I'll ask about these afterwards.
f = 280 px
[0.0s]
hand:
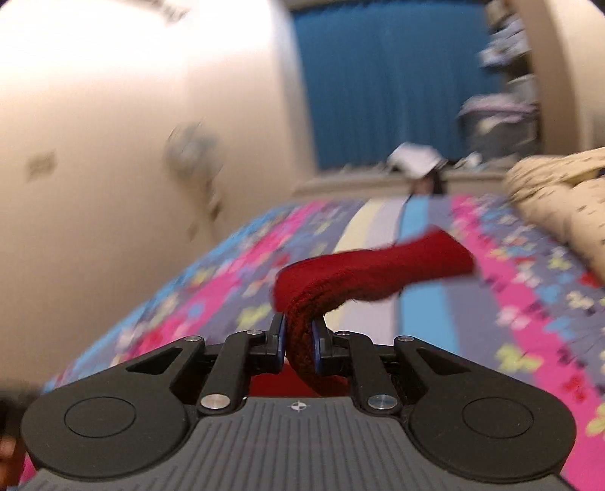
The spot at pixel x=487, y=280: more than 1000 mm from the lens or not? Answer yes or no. No.
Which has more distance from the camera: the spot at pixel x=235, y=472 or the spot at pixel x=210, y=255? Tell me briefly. The spot at pixel x=210, y=255 is further away.
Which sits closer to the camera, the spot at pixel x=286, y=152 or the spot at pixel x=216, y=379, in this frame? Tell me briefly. The spot at pixel x=216, y=379 is the nearer one.
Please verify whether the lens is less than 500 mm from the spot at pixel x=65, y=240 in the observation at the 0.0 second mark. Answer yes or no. No.
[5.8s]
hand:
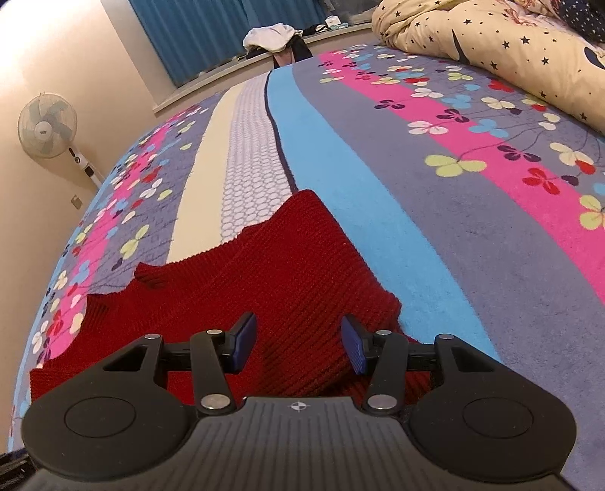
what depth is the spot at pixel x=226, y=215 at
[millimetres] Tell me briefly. It's 382 mm away.
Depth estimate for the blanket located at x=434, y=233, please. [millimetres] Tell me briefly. Maybe 246 mm.
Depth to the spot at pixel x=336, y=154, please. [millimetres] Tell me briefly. Roughly 400 mm.
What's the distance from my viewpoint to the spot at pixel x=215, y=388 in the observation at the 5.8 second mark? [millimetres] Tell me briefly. Estimated at 63 mm.
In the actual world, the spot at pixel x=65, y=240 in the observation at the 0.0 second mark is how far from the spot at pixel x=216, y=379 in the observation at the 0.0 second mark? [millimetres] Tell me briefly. approx 1550 mm
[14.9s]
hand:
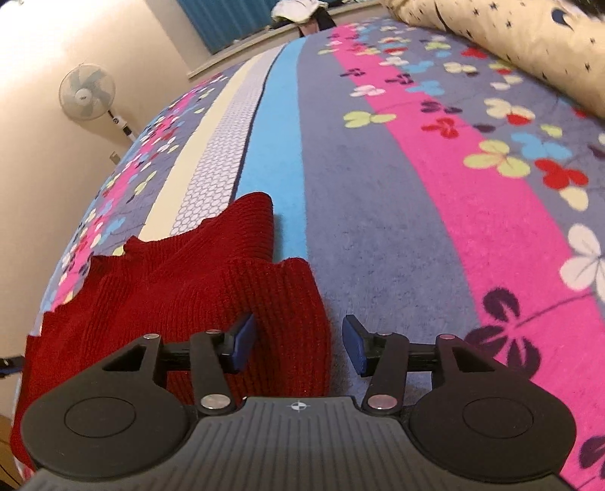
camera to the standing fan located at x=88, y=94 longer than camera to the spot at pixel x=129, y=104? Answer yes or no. No.
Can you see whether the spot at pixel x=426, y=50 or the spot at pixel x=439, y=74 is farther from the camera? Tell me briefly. The spot at pixel x=426, y=50 is more distant.
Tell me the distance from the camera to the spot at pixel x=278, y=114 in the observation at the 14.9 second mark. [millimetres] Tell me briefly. Around 499 mm.
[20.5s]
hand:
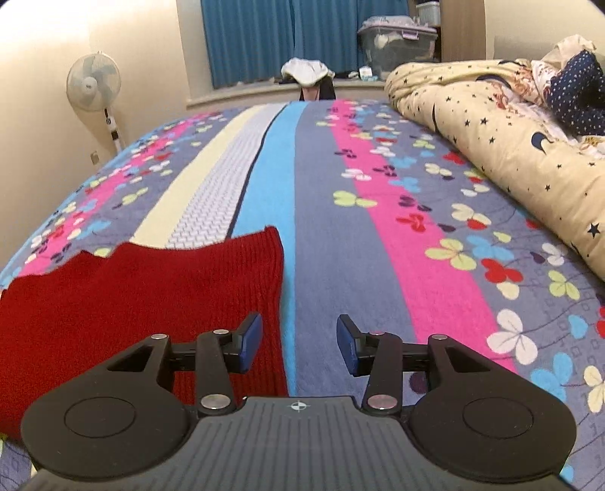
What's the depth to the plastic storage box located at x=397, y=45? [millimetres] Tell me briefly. Roughly 1539 mm from the viewpoint.
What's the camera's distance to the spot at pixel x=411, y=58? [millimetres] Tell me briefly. Depth: 1598 mm.
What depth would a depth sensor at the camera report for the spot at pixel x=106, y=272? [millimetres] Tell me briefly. 339 mm or so.
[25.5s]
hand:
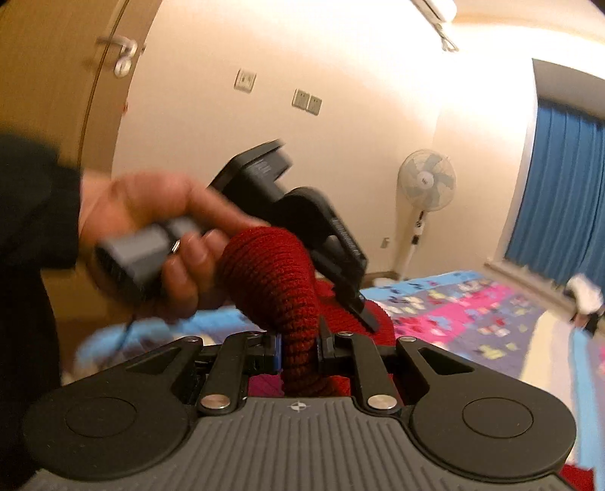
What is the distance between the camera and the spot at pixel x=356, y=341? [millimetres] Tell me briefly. 91 mm from the camera.
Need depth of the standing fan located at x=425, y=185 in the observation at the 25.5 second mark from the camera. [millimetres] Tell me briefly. Its depth is about 1813 mm.
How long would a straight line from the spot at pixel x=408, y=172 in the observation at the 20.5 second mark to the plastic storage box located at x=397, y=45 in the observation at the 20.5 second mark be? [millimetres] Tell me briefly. Best guess: 1668 mm.
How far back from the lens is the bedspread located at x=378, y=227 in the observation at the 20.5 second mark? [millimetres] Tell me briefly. I'd say 416 mm.
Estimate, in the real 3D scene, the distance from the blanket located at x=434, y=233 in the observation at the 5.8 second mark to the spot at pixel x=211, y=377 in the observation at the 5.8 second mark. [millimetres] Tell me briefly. Roughly 239 mm in a straight line.
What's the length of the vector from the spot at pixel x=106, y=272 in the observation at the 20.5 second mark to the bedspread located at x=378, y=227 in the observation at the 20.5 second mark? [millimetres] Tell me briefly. 408 mm or so.
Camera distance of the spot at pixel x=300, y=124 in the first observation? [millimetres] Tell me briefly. It's about 2170 mm away.
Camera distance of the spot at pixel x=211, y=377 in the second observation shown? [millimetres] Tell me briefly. Its depth is about 67 mm.
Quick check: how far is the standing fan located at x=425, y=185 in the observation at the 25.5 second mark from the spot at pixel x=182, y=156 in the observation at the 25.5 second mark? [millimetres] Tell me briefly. Around 1559 mm.
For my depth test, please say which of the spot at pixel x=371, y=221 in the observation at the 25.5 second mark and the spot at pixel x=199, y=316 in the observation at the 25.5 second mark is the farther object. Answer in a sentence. My answer is the spot at pixel x=371, y=221 in the observation at the 25.5 second mark.
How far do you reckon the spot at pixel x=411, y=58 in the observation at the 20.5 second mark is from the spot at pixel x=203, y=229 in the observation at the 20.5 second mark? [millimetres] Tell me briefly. My estimate is 2047 mm.
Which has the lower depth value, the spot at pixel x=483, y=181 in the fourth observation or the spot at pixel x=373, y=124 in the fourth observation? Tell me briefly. The spot at pixel x=483, y=181 in the fourth observation.
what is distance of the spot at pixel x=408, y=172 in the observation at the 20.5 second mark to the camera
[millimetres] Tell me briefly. Around 591 mm.
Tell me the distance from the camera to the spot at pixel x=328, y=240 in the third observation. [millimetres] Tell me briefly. It's 255 mm away.
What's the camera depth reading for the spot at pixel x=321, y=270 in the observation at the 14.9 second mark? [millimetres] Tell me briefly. That's 236 mm.
